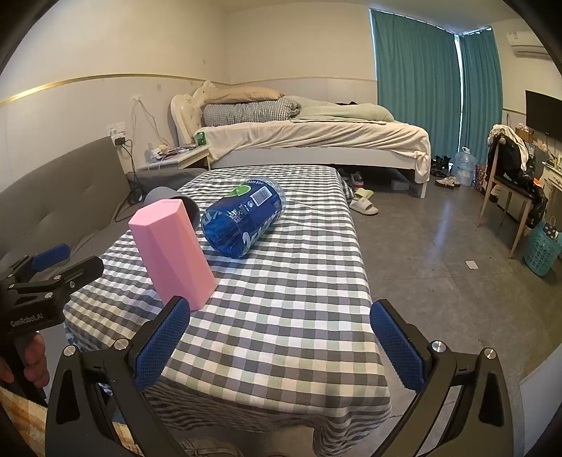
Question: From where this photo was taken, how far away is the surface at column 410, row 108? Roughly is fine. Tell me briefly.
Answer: Approximately 8 feet.

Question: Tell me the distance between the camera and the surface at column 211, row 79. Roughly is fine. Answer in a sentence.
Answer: The depth is 7 feet.

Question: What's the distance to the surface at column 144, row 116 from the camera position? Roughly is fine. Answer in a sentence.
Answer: It's 4 feet away.

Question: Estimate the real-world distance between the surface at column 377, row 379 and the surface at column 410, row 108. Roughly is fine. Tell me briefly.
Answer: Roughly 12 feet.

